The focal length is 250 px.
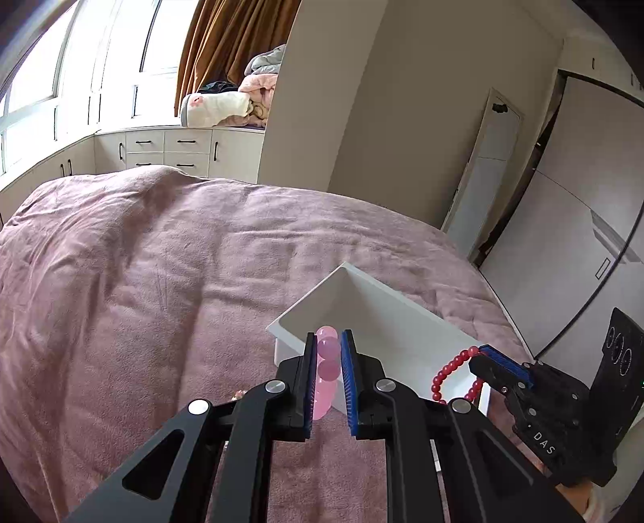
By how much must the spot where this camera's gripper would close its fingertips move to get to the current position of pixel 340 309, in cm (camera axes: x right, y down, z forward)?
(2.8, 2.0, 29.1)

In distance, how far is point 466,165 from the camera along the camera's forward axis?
1.260 m

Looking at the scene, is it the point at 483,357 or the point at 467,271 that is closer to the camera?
the point at 483,357

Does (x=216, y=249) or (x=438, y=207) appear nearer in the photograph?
(x=216, y=249)

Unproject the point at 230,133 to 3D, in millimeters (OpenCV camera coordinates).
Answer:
(-579, -877, 1248)

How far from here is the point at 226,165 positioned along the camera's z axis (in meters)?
1.383

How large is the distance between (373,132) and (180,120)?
1.296 m

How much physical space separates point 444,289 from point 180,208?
2.216 ft

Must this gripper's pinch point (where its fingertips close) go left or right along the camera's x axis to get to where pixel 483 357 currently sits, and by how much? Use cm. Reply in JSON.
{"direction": "right", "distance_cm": 12.3}

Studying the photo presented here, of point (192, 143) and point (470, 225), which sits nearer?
point (192, 143)

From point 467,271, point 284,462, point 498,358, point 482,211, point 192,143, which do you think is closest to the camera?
point 498,358

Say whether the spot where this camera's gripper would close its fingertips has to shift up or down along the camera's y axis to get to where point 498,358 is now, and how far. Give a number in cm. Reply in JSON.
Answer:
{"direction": "down", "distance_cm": 3.0}

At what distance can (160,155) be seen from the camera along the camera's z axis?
1.242m

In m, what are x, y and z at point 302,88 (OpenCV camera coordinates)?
(-0.104, -0.867, 0.891)

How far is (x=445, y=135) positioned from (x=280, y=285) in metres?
1.343

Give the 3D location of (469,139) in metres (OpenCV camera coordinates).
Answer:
(0.887, -0.846, 1.152)

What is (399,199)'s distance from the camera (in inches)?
55.10

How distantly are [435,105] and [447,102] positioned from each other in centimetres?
8.9

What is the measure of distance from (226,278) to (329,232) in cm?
28.0

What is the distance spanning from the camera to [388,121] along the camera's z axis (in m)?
1.074

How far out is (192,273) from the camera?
39.0cm

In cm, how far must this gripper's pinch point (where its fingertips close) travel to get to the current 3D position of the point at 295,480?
22.3

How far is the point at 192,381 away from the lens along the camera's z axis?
0.882 ft

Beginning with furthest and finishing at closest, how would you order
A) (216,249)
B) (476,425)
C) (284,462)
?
(216,249) > (284,462) > (476,425)

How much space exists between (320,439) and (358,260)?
15.01 inches

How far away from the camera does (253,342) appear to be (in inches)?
13.45

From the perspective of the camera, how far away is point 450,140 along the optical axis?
1.160 metres
